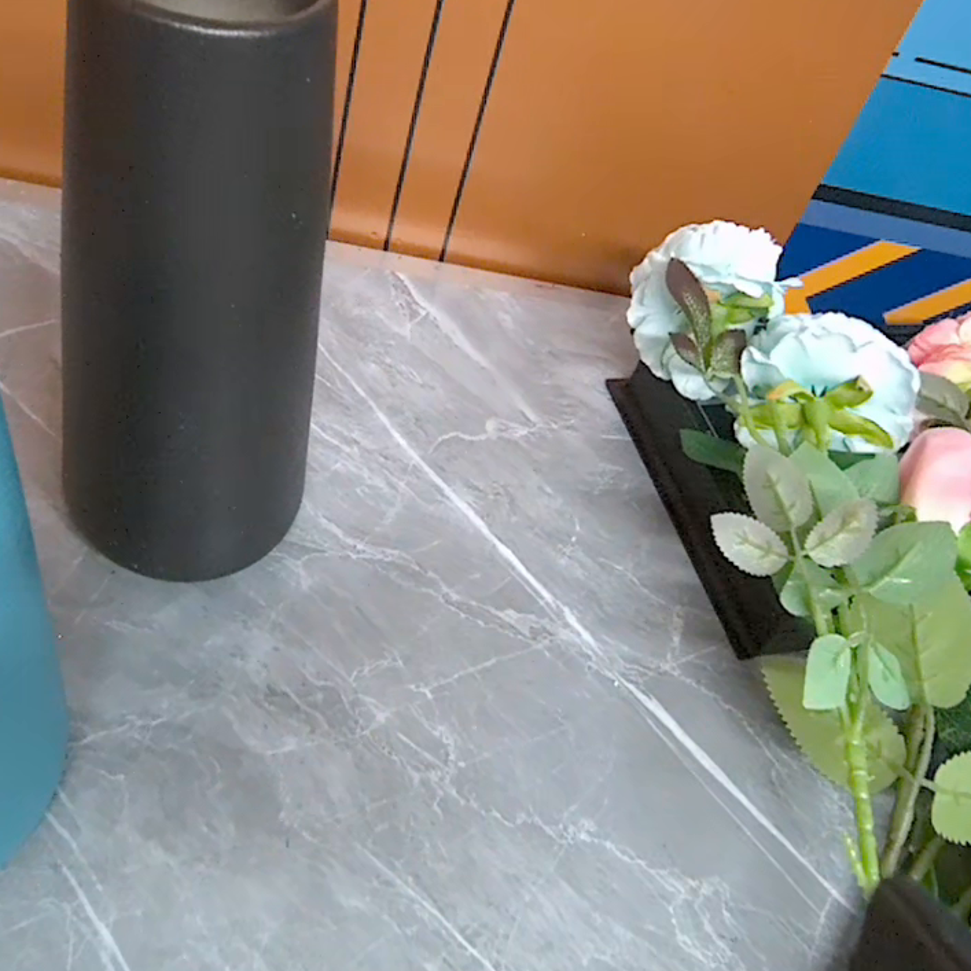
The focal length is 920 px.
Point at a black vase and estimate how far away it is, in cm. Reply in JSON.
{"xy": [199, 66], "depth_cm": 23.1}
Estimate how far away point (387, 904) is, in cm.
30.6
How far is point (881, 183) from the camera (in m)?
0.537
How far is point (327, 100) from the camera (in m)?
0.264
